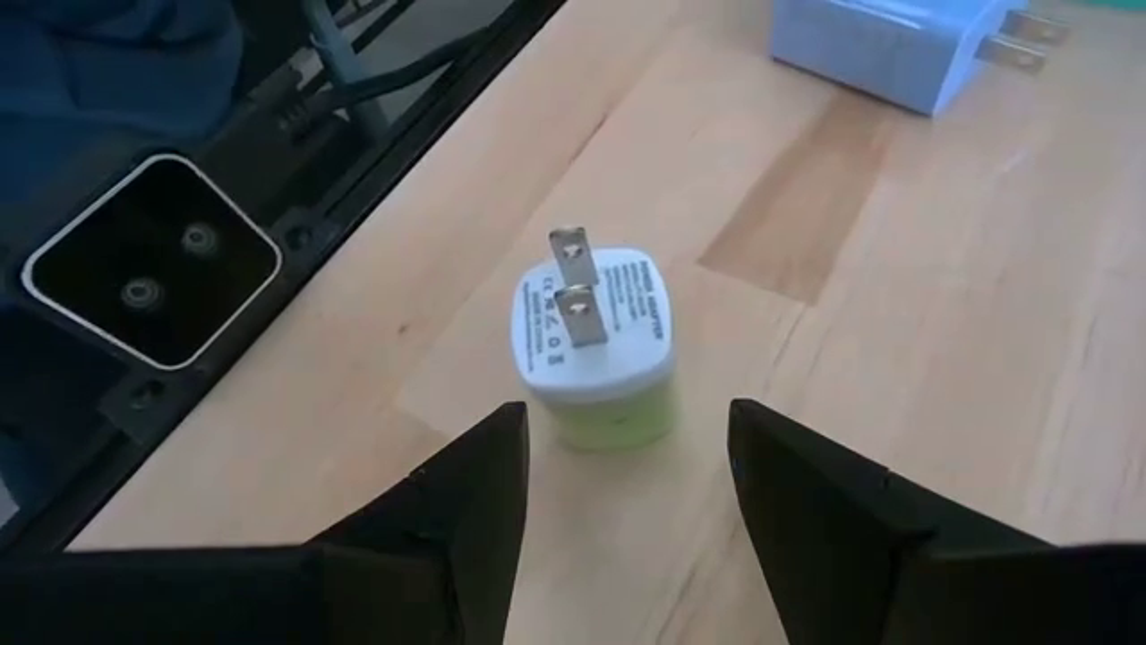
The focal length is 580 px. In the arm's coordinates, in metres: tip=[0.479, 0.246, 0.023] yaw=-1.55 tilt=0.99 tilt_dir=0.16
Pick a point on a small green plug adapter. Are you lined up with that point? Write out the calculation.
Small green plug adapter: pixel (597, 352)
Where the gripper would land if lowered vertically: (638, 422)
Error right in the image ≈ -0.006 m
Error up in the image ≈ 0.008 m
Image right, in the arm's axes = (cos(yaw), sin(yaw)) = (cos(-1.55), sin(-1.55)) = (0.021, -1.000)
Image up, in the arm's axes = (-sin(yaw), cos(yaw)) = (1.000, 0.021)
Move = error right × image right + error up × image up = -0.006 × (0.021, -1.000) + 0.008 × (1.000, 0.021) = (0.008, 0.006) m
Goal = tip + move = (0.479, 0.246) + (0.008, 0.006) = (0.487, 0.252) m
Distance to move = √(0.008² + 0.006²) = 0.010 m
Lined up (within 0.02 m)? 0.010 < 0.02, so yes
